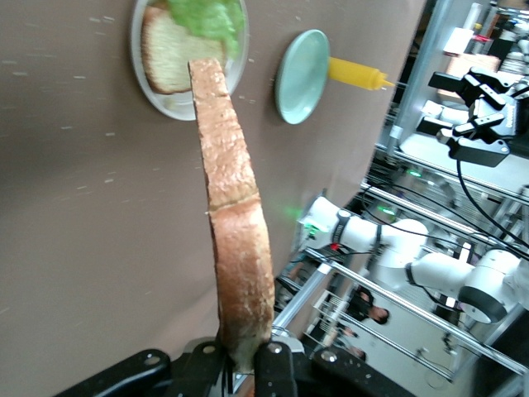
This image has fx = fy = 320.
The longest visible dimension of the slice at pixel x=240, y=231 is 12.3 centimetres.
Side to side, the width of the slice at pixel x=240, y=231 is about 1.7 centimetres.
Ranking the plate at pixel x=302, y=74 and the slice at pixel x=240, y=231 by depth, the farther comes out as the plate.
